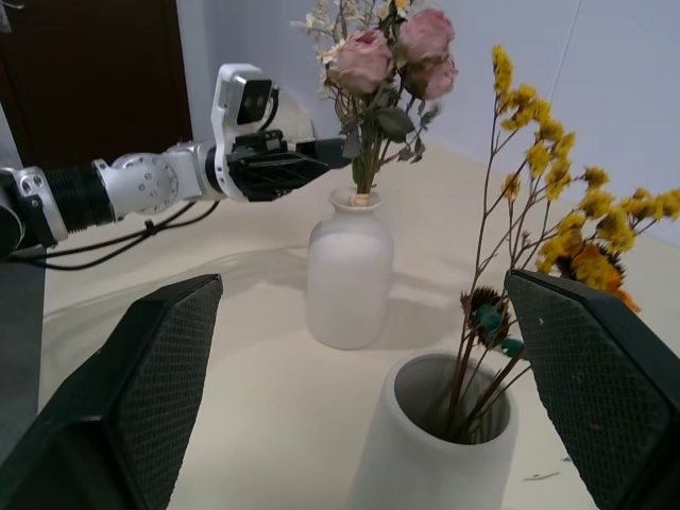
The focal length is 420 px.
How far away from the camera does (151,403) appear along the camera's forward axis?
6.5 centimetres

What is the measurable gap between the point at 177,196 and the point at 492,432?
13.09 inches

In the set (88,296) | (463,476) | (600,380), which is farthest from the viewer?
(88,296)

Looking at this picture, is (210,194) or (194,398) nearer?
(194,398)

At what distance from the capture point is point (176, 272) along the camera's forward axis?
479 mm

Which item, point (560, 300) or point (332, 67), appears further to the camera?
point (332, 67)

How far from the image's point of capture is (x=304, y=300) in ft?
1.48

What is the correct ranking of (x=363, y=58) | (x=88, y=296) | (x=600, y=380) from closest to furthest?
1. (x=600, y=380)
2. (x=363, y=58)
3. (x=88, y=296)

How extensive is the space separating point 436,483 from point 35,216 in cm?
33.0

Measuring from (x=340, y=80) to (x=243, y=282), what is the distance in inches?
9.95

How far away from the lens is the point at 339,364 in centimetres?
37.6

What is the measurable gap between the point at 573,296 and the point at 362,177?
27.8 cm

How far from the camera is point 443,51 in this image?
0.28 metres

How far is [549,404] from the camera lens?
8.4 cm

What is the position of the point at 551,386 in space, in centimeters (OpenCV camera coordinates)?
(4.4, 2.6, 8.3)

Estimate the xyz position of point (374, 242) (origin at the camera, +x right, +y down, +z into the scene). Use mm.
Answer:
(34, -9, 351)

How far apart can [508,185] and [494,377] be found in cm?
8.7

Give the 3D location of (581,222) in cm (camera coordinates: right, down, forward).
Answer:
(8.2, -1.0, 13.7)

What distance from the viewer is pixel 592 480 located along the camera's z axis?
71mm

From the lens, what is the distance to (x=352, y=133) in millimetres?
328

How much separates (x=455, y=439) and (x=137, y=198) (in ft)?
1.03

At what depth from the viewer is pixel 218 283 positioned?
3.88 inches
